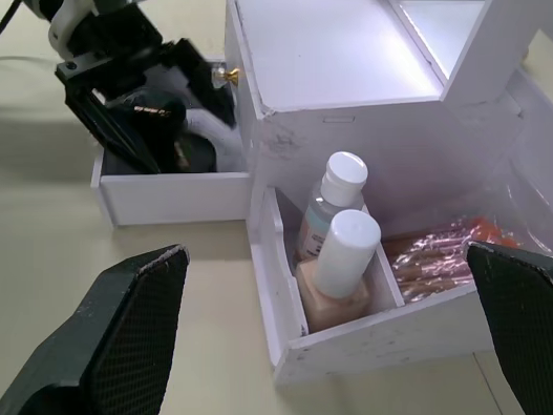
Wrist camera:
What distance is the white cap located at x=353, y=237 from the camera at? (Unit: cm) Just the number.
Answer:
18.8
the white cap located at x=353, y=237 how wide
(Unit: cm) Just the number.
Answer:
2.3
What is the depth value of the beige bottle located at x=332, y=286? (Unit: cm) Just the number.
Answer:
20.7
